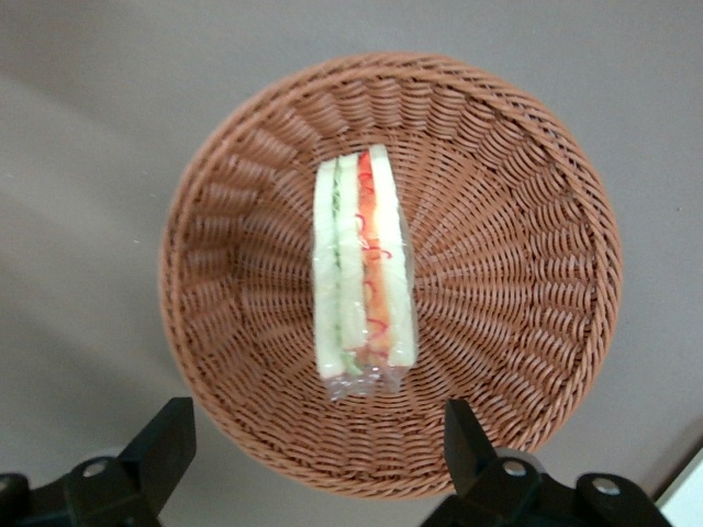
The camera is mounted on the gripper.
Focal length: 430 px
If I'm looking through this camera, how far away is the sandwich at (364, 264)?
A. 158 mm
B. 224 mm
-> B.
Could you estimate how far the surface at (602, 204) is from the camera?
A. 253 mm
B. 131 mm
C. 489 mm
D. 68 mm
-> A.
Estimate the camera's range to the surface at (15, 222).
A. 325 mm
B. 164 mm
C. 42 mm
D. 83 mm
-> A.
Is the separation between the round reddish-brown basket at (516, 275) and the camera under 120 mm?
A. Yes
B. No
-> B.
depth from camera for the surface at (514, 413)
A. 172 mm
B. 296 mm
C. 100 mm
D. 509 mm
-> B.
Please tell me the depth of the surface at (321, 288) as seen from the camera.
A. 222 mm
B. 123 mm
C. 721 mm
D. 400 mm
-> A.
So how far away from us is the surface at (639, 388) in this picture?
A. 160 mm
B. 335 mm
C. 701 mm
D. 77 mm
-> B.
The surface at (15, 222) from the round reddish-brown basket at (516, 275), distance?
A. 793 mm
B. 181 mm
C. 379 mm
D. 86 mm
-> C.
